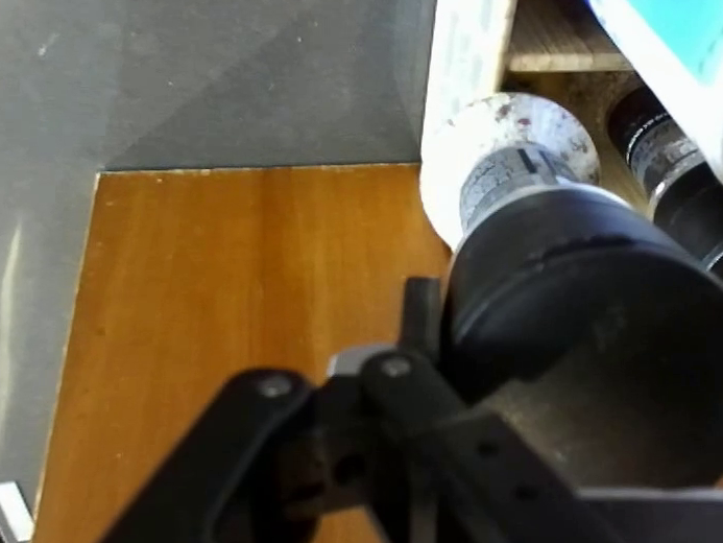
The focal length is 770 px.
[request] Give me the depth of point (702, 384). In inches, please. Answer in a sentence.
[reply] In this image, the depth of point (702, 384) is roughly 5.2 in.
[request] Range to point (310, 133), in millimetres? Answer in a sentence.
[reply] Point (310, 133) appears at a camera distance of 400 mm.
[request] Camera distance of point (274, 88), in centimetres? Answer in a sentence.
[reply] From where the picture was taken, point (274, 88) is about 38.0 cm away.
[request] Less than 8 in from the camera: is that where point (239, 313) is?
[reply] no
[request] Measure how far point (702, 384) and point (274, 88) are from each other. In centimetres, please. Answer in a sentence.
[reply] In the real scene, point (702, 384) and point (274, 88) are separated by 28.9 cm, point to point.
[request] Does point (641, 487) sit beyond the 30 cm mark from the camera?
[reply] no
